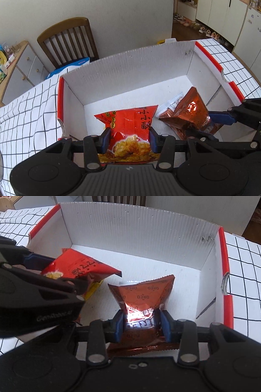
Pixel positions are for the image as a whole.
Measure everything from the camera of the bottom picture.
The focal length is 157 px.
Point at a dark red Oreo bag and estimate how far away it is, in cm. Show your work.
Pixel: (145, 296)
Opposite edges: (139, 282), (143, 352)
Size in the image = √((143 − 139)² + (352 − 282)²) = 70 px
Real size ≈ 6.4 cm
Distance = focal length × real size ÷ size in the image = 157 × 6.4 ÷ 70 = 14.4 cm
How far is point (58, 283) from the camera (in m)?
0.100
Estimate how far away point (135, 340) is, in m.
0.123
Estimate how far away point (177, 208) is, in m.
0.991
